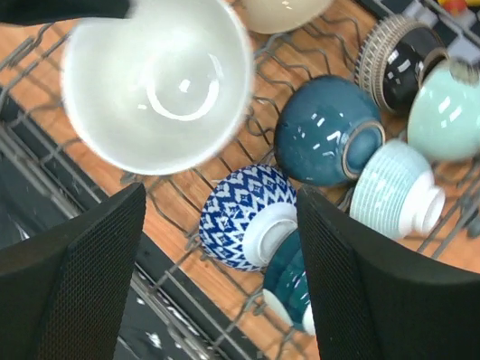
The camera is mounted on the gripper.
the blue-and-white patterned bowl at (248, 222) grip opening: 8.0 cm.
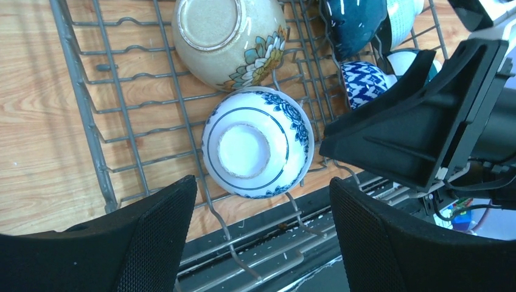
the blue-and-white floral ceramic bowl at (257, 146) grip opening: 10.7 cm.
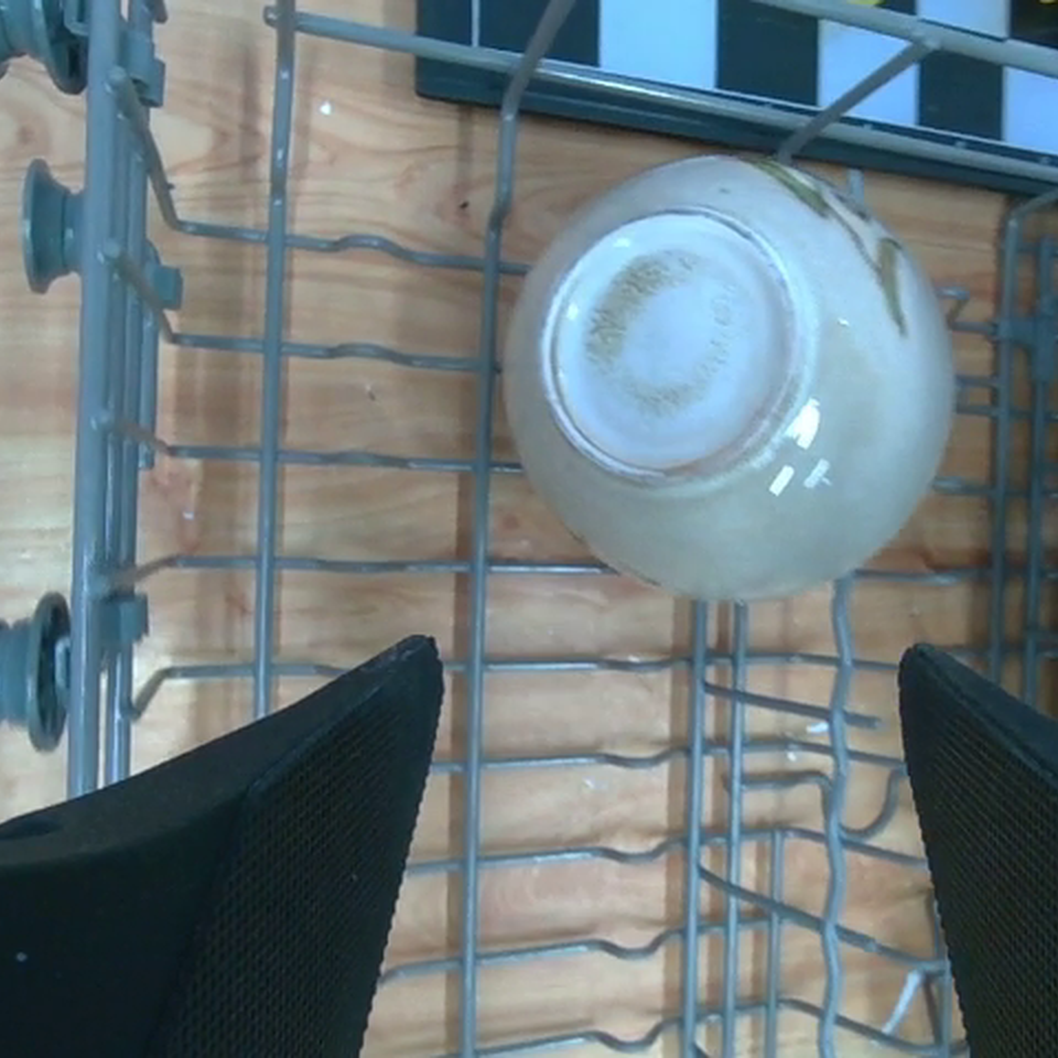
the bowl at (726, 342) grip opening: 10.7 cm.
